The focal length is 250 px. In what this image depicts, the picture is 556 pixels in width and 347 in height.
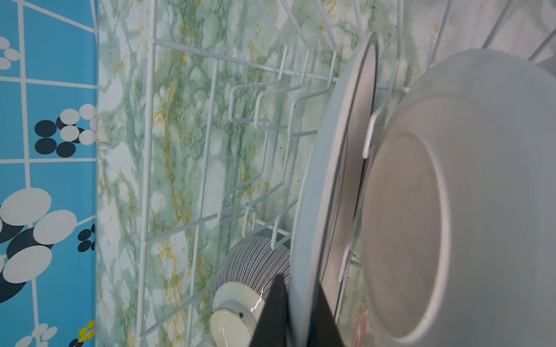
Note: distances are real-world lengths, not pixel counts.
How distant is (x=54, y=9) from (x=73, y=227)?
0.33m

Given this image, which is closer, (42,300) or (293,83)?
(293,83)

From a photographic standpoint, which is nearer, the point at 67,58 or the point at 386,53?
the point at 386,53

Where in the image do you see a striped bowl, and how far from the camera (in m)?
(250, 261), 0.241 m

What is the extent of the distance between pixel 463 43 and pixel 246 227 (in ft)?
0.88

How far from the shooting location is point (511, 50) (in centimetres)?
16.1

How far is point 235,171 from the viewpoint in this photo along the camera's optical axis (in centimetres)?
30.1

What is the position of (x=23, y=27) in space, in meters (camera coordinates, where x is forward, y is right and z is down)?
(0.345, -0.343, -0.187)

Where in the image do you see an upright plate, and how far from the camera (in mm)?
(337, 168), 70 mm

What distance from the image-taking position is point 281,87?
25.2 cm

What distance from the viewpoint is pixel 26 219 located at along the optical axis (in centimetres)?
42.5

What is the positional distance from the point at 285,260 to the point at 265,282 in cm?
2.6

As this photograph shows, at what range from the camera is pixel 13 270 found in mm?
436

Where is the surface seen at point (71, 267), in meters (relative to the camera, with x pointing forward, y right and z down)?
(0.505, -0.372, 0.156)

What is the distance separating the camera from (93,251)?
1.732ft

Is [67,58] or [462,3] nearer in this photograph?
[462,3]

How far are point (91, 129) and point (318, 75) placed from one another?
1.397ft

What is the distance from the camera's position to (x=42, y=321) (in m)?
0.49

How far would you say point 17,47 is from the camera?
347 millimetres

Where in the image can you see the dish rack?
(150,130)
